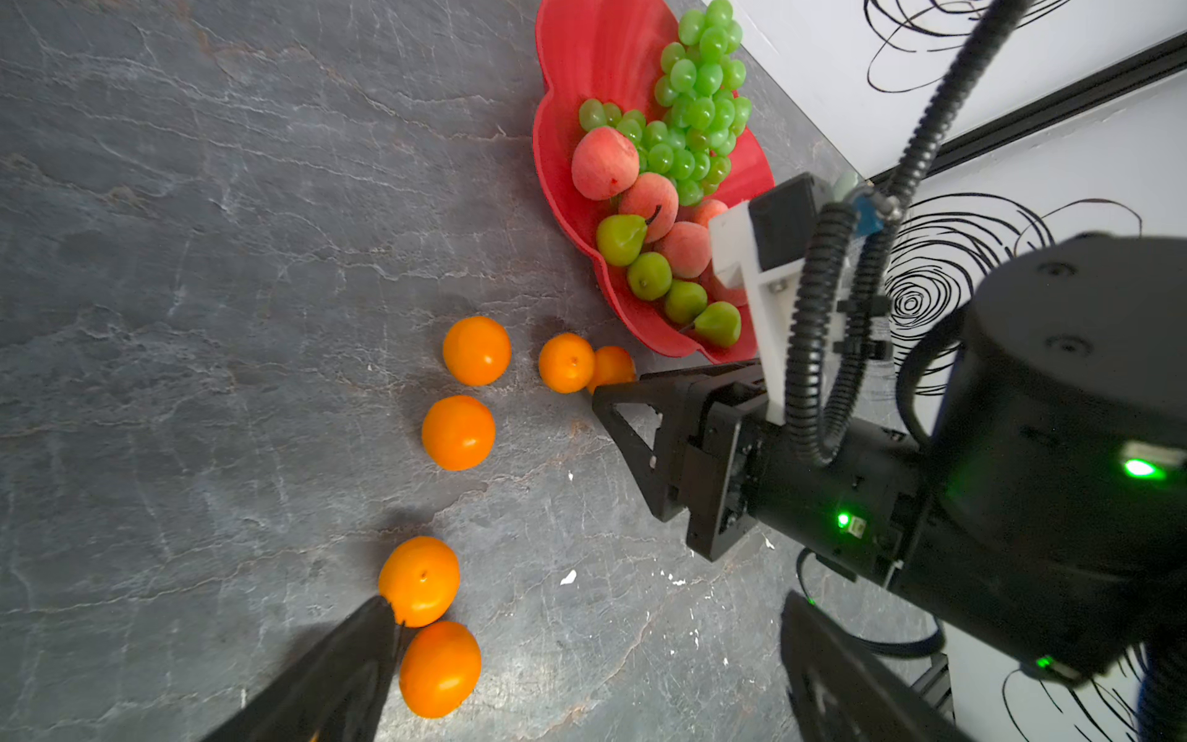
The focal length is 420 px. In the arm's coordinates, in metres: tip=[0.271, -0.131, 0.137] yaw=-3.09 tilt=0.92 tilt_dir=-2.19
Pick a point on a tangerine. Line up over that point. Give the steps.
Tangerine: pixel (418, 582)
Spot straight below the gripper: (431, 545)
Error right in the image ≈ -0.006 m
Error up in the image ≈ -0.012 m
Image right, in the arm's axes = (cos(yaw), sin(yaw)) = (cos(-3.09), sin(-3.09)) = (-0.999, -0.052)
Image up, in the arm's axes = (-sin(yaw), cos(yaw)) = (0.052, -0.999)
Move = error right × image right + error up × image up = -0.006 × (-0.999, -0.052) + (-0.012) × (0.052, -0.999) = (0.005, 0.012) m
Target = tip + move = (0.271, -0.131) + (0.005, 0.012) = (0.276, -0.119) m
Distance to move = √(0.005² + 0.012²) = 0.013 m
Lined up to begin with (within 0.02 m)? 0.013 < 0.02, so yes
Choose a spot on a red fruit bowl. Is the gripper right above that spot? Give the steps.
Red fruit bowl: pixel (578, 52)
Spot straight below the gripper: (431, 545)
Error right in the image ≈ 0.077 m
Error up in the image ≈ 0.283 m
Image right, in the arm's axes = (cos(yaw), sin(yaw)) = (cos(-3.09), sin(-3.09)) = (-0.999, -0.052)
Image up, in the arm's axes = (-sin(yaw), cos(yaw)) = (0.052, -0.999)
Move = error right × image right + error up × image up = 0.077 × (-0.999, -0.052) + 0.283 × (0.052, -0.999) = (-0.062, -0.287) m
Target = tip + move = (0.271, -0.131) + (-0.062, -0.287) = (0.209, -0.418) m
Distance to move = √((-0.062)² + (-0.287)²) = 0.294 m
Lined up (within 0.02 m)? 0.294 ≥ 0.02, so no
